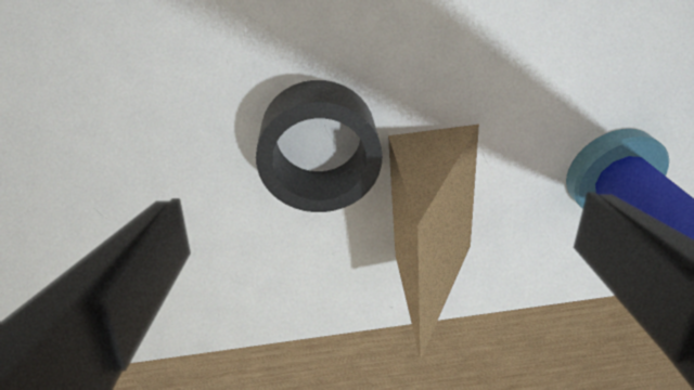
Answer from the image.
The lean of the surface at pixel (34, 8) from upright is 90°.
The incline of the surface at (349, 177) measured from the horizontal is 90°.
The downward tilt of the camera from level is 55°.
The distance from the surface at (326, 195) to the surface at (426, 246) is 10 cm.
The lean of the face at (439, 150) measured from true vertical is 0°.
